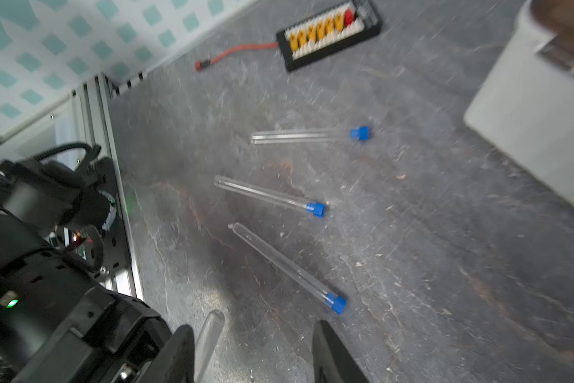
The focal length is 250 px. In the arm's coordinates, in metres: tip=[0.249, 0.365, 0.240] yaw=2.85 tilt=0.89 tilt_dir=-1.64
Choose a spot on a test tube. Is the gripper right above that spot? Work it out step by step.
Test tube: at (310, 283)
Spot straight below the gripper: (302, 325)
Gap right in the picture ≈ 0.014 m
Gap up in the picture ≈ 0.042 m
Picture right, in the arm's axes = (cos(yaw), sin(yaw)) = (cos(2.85), sin(2.85)) = (-0.958, 0.287)
Picture up, in the arm's axes = (-sin(yaw), cos(yaw)) = (-0.287, -0.958)
Move = gap right * picture right + gap up * picture up = 0.014 * (-0.958, 0.287) + 0.042 * (-0.287, -0.958) = (-0.025, -0.036) m
New position = tip + move = (0.249, 0.365) + (-0.025, -0.036) = (0.224, 0.329) m
Length of the move = sqrt((-0.025)^2 + (-0.036)^2) = 0.044 m
Lined up (within 0.02 m)? 0.044 >= 0.02, so no
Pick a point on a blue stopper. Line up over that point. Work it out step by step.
Blue stopper: at (315, 207)
Spot straight below the gripper: (302, 325)
Gap right in the picture ≈ 0.026 m
Gap up in the picture ≈ 0.125 m
Picture right, in the arm's axes = (cos(yaw), sin(yaw)) = (cos(2.85), sin(2.85)) = (-0.958, 0.287)
Picture up, in the arm's axes = (-sin(yaw), cos(yaw)) = (-0.287, -0.958)
Move = gap right * picture right + gap up * picture up = 0.026 * (-0.958, 0.287) + 0.125 * (-0.287, -0.958) = (-0.061, -0.112) m
New position = tip + move = (0.249, 0.365) + (-0.061, -0.112) = (0.188, 0.253) m
Length of the move = sqrt((-0.061)^2 + (-0.112)^2) = 0.128 m
Lined up before moving (within 0.02 m)? 0.128 >= 0.02, so no
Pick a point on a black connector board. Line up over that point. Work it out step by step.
Black connector board: at (348, 22)
Spot straight below the gripper: (302, 325)
Gap right in the picture ≈ 0.098 m
Gap up in the picture ≈ 0.384 m
Picture right, in the arm's axes = (cos(yaw), sin(yaw)) = (cos(2.85), sin(2.85)) = (-0.958, 0.287)
Picture up, in the arm's axes = (-sin(yaw), cos(yaw)) = (-0.287, -0.958)
Move = gap right * picture right + gap up * picture up = 0.098 * (-0.958, 0.287) + 0.384 * (-0.287, -0.958) = (-0.204, -0.340) m
New position = tip + move = (0.249, 0.365) + (-0.204, -0.340) = (0.045, 0.025) m
Length of the move = sqrt((-0.204)^2 + (-0.340)^2) = 0.397 m
Lined up before moving (within 0.02 m)? 0.397 >= 0.02, so no
